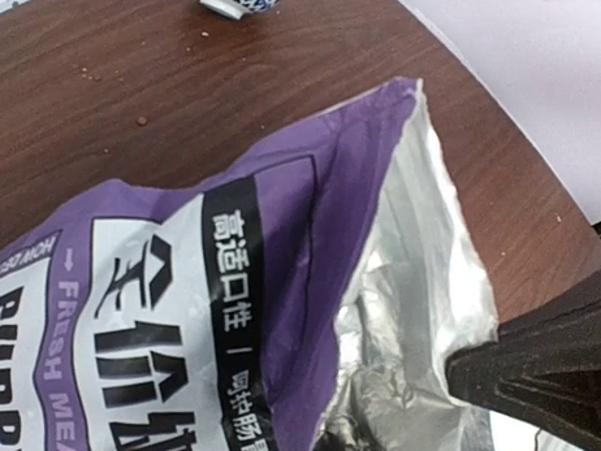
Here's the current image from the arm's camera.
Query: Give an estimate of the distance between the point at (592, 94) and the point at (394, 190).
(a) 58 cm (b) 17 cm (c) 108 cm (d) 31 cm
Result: (a) 58 cm
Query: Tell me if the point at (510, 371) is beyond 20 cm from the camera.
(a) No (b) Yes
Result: (a) No
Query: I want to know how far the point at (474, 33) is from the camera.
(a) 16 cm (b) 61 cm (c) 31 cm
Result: (b) 61 cm
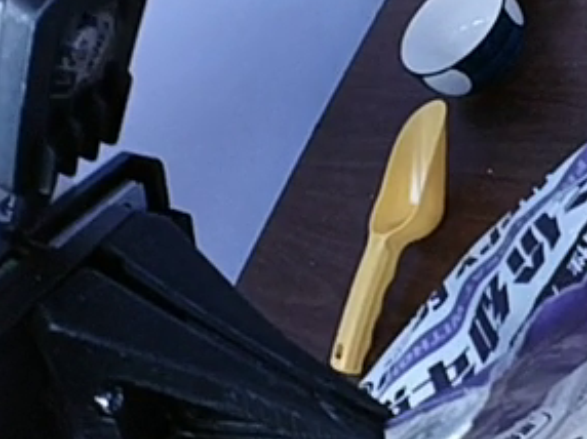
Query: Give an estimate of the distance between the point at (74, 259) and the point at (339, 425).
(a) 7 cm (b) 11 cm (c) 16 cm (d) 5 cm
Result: (a) 7 cm
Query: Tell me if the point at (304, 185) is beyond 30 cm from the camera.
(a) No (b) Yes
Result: (b) Yes
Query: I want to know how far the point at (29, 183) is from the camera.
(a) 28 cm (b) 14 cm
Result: (b) 14 cm
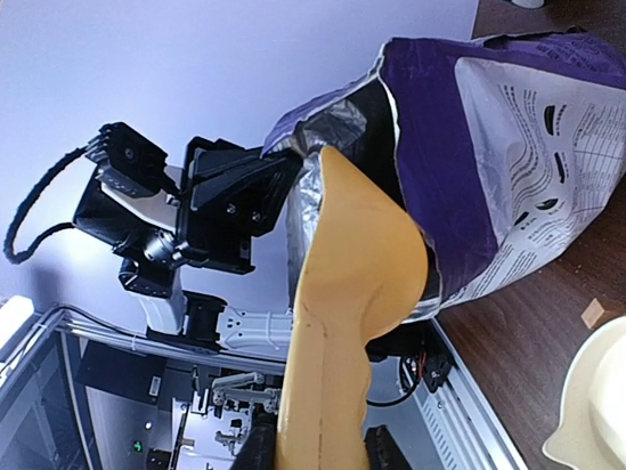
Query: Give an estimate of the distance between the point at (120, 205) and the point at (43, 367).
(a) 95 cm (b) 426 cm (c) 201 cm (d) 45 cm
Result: (b) 426 cm
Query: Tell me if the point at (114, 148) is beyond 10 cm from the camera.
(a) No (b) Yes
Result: (b) Yes
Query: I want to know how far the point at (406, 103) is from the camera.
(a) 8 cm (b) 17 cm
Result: (b) 17 cm
